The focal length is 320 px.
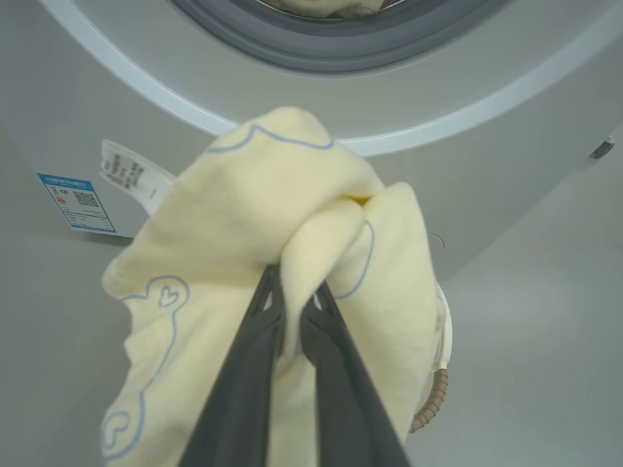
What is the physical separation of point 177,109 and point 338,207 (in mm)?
253

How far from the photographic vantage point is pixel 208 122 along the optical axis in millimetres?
307

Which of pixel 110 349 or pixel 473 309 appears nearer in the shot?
pixel 110 349

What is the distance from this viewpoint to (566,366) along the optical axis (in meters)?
0.510

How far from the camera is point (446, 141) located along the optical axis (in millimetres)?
310

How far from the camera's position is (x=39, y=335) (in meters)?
0.379

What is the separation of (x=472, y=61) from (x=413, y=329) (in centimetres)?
25.5

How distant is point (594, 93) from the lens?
270mm

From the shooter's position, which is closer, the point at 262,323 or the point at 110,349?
the point at 262,323

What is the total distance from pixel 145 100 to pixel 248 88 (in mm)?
94

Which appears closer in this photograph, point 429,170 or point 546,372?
point 429,170

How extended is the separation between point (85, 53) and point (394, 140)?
283mm

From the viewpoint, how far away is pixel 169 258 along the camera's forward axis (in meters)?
0.111

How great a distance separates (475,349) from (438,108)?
0.379 m

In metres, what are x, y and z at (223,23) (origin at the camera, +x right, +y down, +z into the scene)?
(-0.070, -0.168, 0.252)

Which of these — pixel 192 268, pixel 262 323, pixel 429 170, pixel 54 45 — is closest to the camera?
pixel 262 323

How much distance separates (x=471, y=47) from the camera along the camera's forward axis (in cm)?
26.5

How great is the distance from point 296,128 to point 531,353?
589 mm

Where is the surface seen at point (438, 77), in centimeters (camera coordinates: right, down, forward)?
(11.0, -13.6, 28.4)

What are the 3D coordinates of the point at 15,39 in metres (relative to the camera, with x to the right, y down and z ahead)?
(-0.241, -0.159, 0.239)

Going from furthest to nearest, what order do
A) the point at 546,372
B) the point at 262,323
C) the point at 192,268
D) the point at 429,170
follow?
1. the point at 546,372
2. the point at 429,170
3. the point at 192,268
4. the point at 262,323

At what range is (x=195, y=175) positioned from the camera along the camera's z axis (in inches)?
3.83

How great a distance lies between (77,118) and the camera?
0.297m
